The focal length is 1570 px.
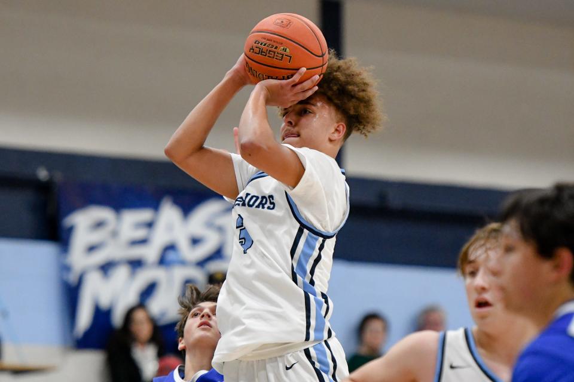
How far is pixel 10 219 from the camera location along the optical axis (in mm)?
17782

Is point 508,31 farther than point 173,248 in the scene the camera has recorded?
Yes

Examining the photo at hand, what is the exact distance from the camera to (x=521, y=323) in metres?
5.62

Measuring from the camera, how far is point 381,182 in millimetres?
20559

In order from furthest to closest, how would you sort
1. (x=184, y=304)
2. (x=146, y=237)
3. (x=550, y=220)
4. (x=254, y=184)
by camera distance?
(x=146, y=237) > (x=184, y=304) > (x=254, y=184) > (x=550, y=220)

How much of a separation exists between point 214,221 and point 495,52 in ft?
19.4

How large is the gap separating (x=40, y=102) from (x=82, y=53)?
2.69ft

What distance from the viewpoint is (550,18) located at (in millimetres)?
22270

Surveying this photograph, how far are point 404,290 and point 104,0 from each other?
5.18 m

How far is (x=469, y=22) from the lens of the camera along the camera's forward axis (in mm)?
22130

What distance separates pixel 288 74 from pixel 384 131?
14.3m

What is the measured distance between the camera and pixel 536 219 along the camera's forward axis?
3.68 meters

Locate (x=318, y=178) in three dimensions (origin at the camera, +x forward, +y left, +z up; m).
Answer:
(6.29, -0.13, 0.05)

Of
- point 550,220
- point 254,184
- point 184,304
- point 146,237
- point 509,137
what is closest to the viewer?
point 550,220

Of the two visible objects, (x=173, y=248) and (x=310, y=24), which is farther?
(x=173, y=248)

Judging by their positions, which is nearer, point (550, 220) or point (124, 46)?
point (550, 220)

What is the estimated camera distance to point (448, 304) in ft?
64.6

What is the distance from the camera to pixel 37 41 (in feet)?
61.2

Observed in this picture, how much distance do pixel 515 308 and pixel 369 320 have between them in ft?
48.4

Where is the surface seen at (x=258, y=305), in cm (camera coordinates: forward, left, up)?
(604, 11, -44)

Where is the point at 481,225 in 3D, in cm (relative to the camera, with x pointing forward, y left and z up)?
(2111, -262, -46)

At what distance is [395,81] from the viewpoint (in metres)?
21.3

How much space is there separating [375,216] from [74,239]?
15.4 feet
